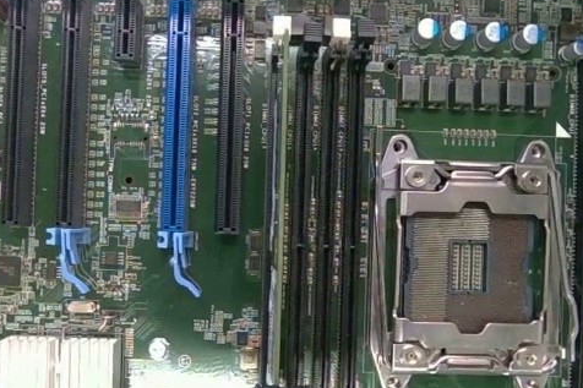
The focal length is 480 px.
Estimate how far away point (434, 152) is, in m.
0.193
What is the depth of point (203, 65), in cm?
19.2
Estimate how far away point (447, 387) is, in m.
0.191
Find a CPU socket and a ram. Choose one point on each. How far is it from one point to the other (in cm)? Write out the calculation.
CPU socket: at (472, 247), depth ≈ 19.0 cm
Ram: at (278, 205), depth ≈ 18.6 cm
Offset in the image plane ≈ 7.8 cm
Depth offset = 19.0 - 18.6 = 0.4 cm
Distance = sqrt(offset in the image plane^2 + depth offset^2) = sqrt(7.8^2 + 0.4^2) = 7.8 cm
